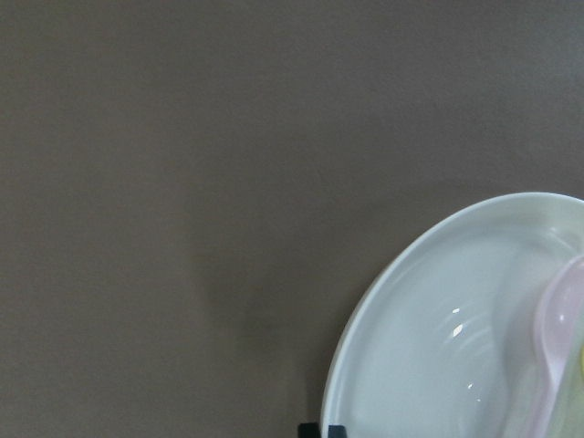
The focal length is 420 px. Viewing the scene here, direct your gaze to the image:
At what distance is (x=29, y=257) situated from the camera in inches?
5.76

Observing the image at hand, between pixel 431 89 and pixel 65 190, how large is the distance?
152 millimetres

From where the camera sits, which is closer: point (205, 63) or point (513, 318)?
point (205, 63)

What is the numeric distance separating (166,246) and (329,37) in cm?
10.6

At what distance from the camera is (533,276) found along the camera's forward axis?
0.19 m

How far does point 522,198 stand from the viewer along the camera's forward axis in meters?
0.18

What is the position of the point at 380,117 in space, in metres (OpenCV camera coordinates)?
(0.037, -0.044, 0.179)

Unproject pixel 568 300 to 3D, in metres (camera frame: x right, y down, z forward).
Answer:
(0.122, 0.035, 0.186)

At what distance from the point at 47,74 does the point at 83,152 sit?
2.9 centimetres

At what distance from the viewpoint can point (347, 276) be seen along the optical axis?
17.7 centimetres

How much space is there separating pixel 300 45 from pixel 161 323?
0.12 meters

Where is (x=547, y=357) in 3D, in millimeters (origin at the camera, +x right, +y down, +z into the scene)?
(112, 60, 185)

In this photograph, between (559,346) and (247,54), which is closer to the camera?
(247,54)

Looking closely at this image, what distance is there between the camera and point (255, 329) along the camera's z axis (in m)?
0.17

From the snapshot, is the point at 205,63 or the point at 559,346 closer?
the point at 205,63

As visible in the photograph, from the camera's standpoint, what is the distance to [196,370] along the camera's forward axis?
16.2cm

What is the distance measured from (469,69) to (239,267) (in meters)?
0.13

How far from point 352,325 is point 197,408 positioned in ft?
0.22

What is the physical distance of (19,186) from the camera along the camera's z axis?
14.5 cm

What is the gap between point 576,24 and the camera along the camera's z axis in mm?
206

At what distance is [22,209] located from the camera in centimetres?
14.5
